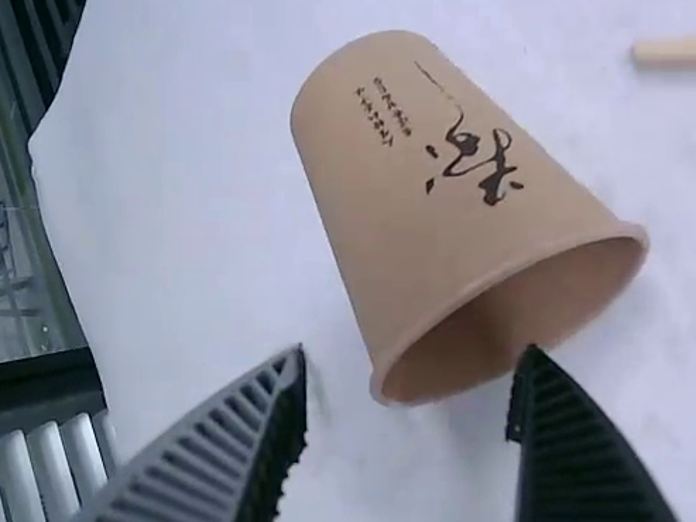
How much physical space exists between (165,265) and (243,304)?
0.082 metres

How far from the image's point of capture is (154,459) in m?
0.097

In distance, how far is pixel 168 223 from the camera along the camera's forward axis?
0.371 metres

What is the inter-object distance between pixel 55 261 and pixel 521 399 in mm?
510

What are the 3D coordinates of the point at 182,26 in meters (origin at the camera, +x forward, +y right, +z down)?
(0.338, -0.088, -0.125)

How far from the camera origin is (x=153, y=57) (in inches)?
14.39

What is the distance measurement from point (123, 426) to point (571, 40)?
0.393 m

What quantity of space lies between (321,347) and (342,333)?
0.017 metres

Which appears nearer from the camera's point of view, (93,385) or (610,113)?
(610,113)

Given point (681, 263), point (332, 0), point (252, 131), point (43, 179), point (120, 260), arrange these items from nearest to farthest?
1. point (681, 263)
2. point (332, 0)
3. point (252, 131)
4. point (120, 260)
5. point (43, 179)

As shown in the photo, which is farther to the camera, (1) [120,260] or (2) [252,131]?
(1) [120,260]

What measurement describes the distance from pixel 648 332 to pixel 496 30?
3.98 inches

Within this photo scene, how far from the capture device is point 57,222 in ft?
1.657

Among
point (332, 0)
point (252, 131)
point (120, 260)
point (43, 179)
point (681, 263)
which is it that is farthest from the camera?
point (43, 179)

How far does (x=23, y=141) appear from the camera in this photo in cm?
59.8

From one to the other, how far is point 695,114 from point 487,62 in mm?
67

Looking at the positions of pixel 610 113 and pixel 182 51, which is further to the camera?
pixel 182 51

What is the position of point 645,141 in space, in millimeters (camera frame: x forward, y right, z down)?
(166, 77, -31)

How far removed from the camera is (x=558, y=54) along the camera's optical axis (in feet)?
0.607

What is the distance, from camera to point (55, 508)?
458 mm

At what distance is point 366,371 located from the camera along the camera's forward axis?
25.8 cm

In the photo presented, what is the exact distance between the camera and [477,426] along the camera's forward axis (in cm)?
22.0

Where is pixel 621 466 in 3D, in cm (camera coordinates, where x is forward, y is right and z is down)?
(9.4, 4.0, 3.0)
